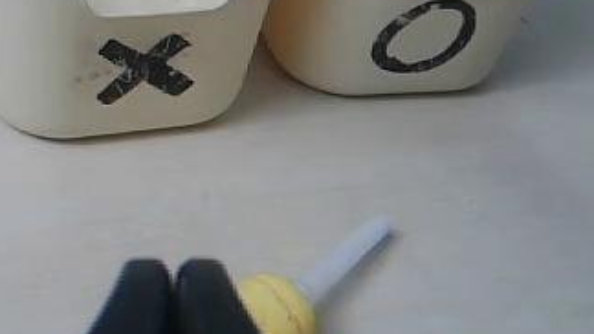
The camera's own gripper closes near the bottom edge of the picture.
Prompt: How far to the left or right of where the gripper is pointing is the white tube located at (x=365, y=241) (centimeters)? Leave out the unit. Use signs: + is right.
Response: 10.2

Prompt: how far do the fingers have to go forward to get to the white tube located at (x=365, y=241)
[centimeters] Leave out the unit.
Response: 31.2

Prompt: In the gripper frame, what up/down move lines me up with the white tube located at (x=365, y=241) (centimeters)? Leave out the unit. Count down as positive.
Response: 17.2

